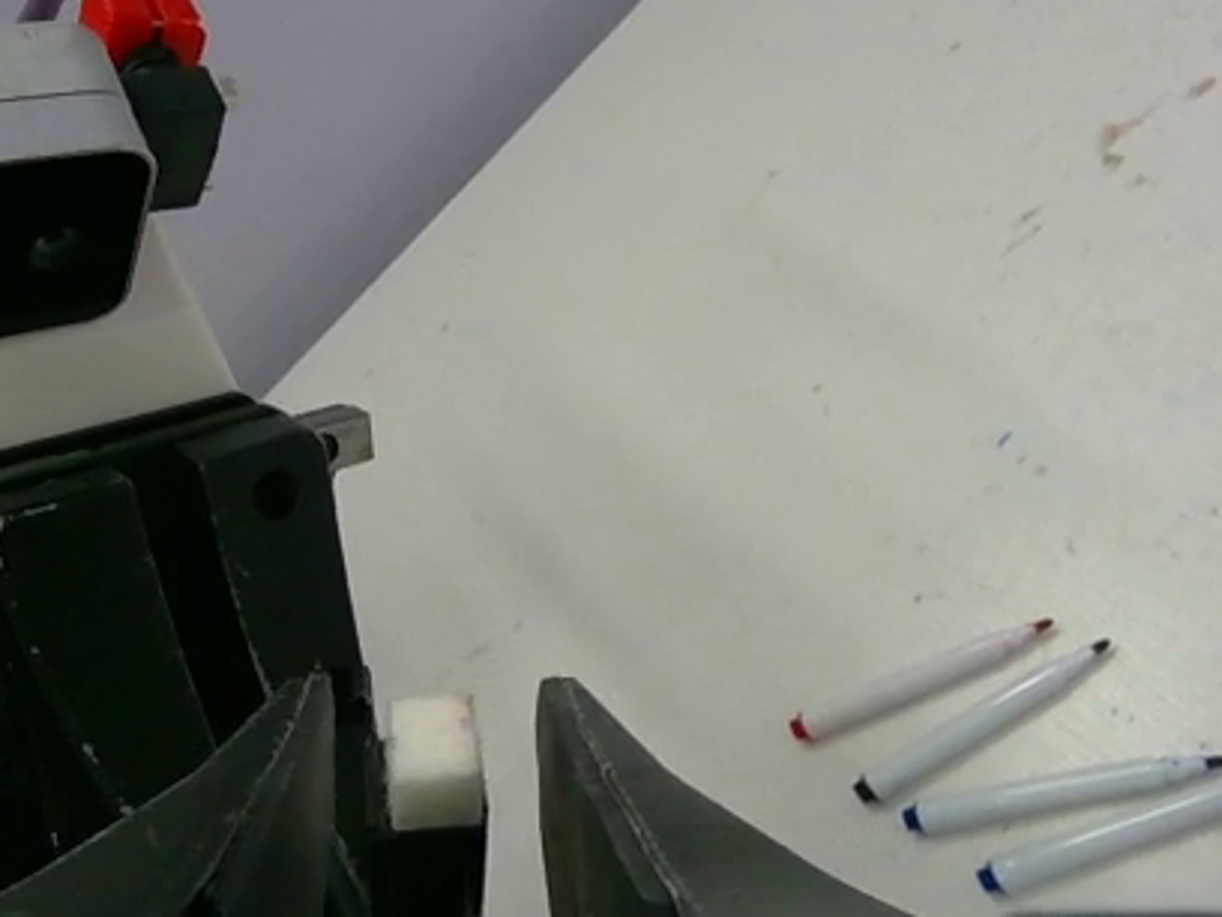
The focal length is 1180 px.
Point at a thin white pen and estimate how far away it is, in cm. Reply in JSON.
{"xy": [989, 651], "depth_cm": 37.1}
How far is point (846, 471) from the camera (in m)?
0.436
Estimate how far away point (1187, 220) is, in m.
0.399
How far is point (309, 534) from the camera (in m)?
0.180
